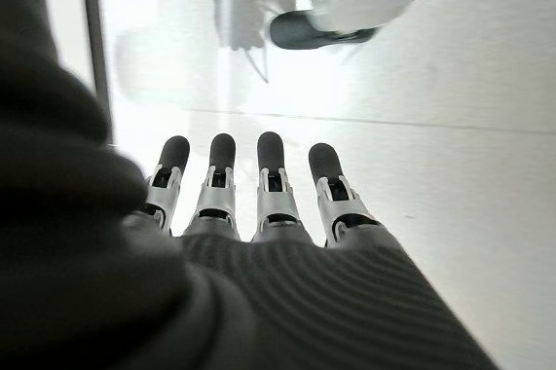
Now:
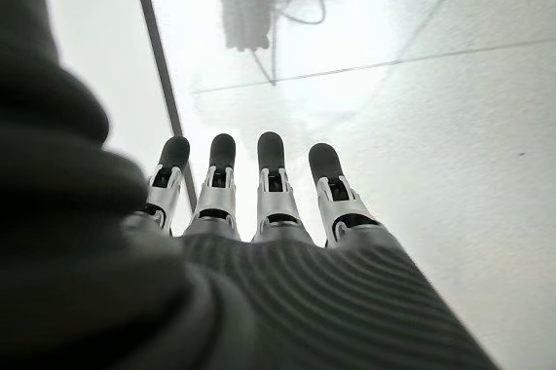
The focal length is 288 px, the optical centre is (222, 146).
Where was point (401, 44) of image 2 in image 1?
[322, 105]
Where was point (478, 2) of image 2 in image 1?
[388, 83]
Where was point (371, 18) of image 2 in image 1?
[301, 77]
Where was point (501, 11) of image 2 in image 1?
[406, 94]
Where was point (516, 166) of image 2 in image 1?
[403, 226]
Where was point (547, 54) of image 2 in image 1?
[440, 136]
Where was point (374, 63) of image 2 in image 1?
[298, 117]
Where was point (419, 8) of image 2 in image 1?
[340, 78]
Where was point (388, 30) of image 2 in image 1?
[313, 91]
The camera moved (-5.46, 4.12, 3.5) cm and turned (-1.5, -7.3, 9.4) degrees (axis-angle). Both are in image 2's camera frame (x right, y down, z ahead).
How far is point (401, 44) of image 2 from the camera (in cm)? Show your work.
Match in image 1: (322, 105)
Lens distortion: small
Corrected for the turn = (322, 105) rotated by (1.5, 7.3, -9.4) degrees = (356, 75)
Shift in x = 356 − 401 = -45 px
Pixels from centre = 356 − 222 = 134 px
Depth = (focal length × move right − pixels from centre × move ahead) ÷ shift = (288 × (-5.46) − 134 × 3.5) ÷ (-45) = (-1572.48 − 469) ÷ (-45) = -2041.48 ÷ (-45) = 45.4 cm
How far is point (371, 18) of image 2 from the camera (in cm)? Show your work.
Match in image 1: (301, 77)
Lens distortion: small
Corrected for the turn = (301, 77) rotated by (1.5, 7.3, -9.4) degrees = (329, 50)
Shift in x = 329 − 371 = -42 px
Pixels from centre = 329 − 222 = 107 px
Depth = (focal length × move right − pixels from centre × move ahead) ÷ shift = (288 × (-5.46) − 107 × 3.5) ÷ (-42) = (-1572.48 − 374.5) ÷ (-42) = -1946.98 ÷ (-42) = 46.4 cm
